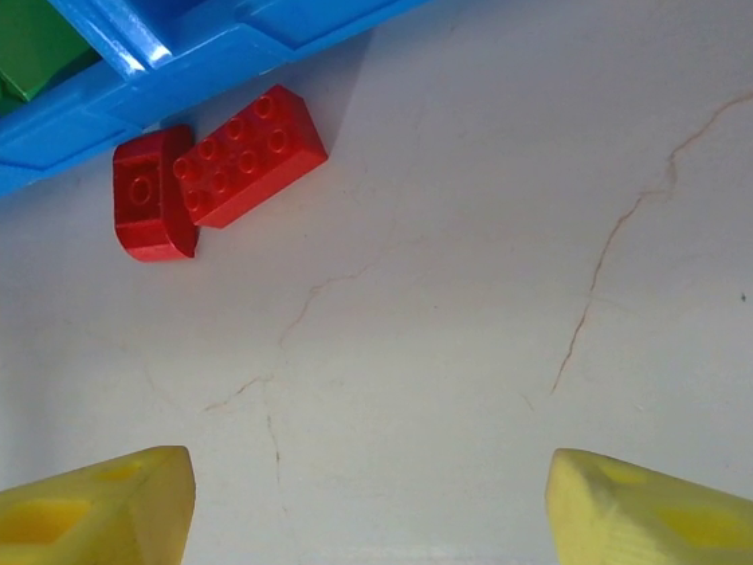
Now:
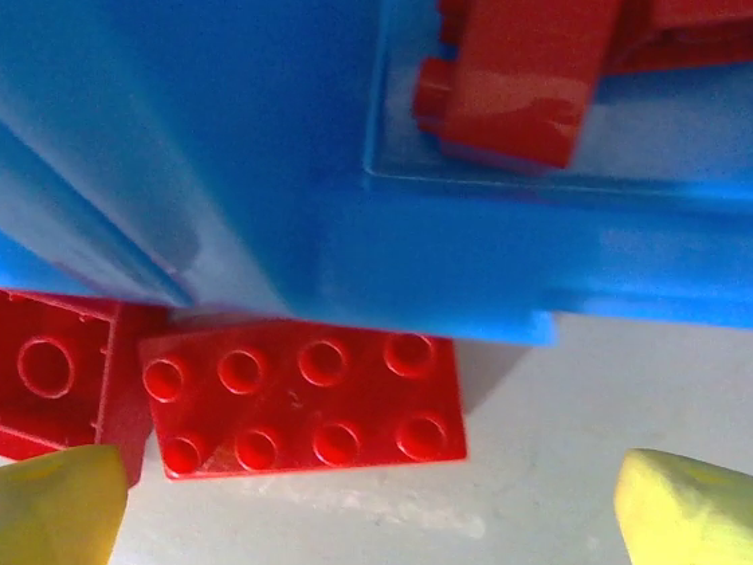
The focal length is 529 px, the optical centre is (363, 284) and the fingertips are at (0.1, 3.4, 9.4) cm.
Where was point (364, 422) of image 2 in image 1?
[256, 146]
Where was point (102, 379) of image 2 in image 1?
[159, 183]
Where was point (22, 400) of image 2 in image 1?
[134, 210]
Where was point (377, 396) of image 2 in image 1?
[258, 132]
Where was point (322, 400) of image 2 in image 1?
[238, 145]
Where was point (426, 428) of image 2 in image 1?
[278, 135]
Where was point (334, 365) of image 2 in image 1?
[238, 126]
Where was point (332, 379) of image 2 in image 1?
[239, 133]
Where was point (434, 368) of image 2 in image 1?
[274, 108]
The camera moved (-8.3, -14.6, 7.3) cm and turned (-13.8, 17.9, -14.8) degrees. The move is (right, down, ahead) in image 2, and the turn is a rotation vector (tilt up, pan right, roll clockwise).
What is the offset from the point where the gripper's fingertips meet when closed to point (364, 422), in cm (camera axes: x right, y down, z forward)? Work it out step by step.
In image 1: (256, 146)
Lens distortion: small
Corrected for the turn = (256, 146) rotated by (13.8, -17.9, 14.8) degrees = (113, -83)
Shift in y = -83 - 422 = -505 px
Pixels from centre = -83 - 284 = -367 px
Depth = (focal length * move down - pixels from centre * move ahead) / shift = (529 * (-14.6) - (-367) * 7.3) / (-505) = (-7723.4 - (-2679.1)) / (-505) = -5044.3 / (-505) = 10.0 cm
Right of the camera = (x - centre x) * depth / focal length = (364 - 363) * 10.0 / 529 = 0.0 cm
Down from the camera = (y - centre y) * depth / focal length = (422 - 284) * 10.0 / 529 = 2.6 cm
From the fingertips = (right, down, depth) - fingertips = (0.0, 2.6, 10.0) - (0.1, 3.4, 9.4) = (-0.1, -0.8, 0.6) cm
Would the fingertips close on that exact spot? maybe
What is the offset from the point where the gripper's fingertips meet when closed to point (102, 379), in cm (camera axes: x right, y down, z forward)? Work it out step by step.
In image 1: (159, 183)
Lens distortion: small
Corrected for the turn = (159, 183) rotated by (13.8, -17.9, 14.8) degrees = (-35, -87)
Shift in y = -87 - 379 = -466 px
Pixels from centre = -87 - 284 = -371 px
Depth = (focal length * move down - pixels from centre * move ahead) / shift = (529 * (-14.6) - (-371) * 7.3) / (-466) = (-7723.4 - (-2708.3)) / (-466) = -5015.1 / (-466) = 10.8 cm
Right of the camera = (x - centre x) * depth / focal length = (102 - 363) * 10.8 / 529 = -5.3 cm
Down from the camera = (y - centre y) * depth / focal length = (379 - 284) * 10.8 / 529 = 1.9 cm
From the fingertips = (right, down, depth) - fingertips = (-5.3, 1.9, 10.8) - (0.1, 3.4, 9.4) = (-5.4, -1.5, 1.4) cm
Would the fingertips close on that exact spot? no
